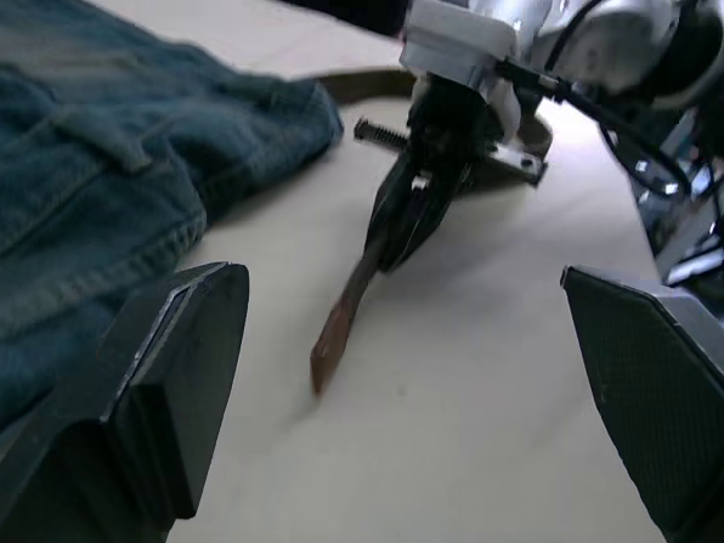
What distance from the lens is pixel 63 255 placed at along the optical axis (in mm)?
226

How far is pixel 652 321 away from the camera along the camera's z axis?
0.233ft

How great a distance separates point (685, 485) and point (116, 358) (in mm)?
79

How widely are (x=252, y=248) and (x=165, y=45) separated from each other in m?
0.258

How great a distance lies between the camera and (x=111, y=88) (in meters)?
0.355

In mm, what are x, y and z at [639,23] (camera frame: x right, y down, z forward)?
(154, -137, 261)

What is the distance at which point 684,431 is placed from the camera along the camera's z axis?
65mm

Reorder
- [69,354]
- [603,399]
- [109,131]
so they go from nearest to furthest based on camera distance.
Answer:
[603,399], [69,354], [109,131]

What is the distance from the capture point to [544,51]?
0.867 feet

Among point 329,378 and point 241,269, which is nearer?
point 241,269

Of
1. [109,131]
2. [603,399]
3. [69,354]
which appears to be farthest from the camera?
[109,131]

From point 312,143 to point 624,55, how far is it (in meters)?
0.204

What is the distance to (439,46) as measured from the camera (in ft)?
0.744

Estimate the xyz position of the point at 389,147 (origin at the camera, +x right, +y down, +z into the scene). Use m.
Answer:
(0.017, -0.078, 0.300)

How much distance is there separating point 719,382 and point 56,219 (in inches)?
10.30

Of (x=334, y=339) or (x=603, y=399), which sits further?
(x=334, y=339)

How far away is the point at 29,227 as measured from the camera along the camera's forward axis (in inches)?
8.93

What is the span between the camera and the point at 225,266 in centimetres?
9.0

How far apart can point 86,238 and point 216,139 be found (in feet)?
0.309

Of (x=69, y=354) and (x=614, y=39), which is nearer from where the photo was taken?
(x=69, y=354)

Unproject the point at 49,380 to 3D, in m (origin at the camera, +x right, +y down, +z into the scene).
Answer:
(-0.121, 0.042, 0.183)

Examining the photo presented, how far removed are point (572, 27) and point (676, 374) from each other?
247 mm

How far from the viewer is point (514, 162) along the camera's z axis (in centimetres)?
29.5
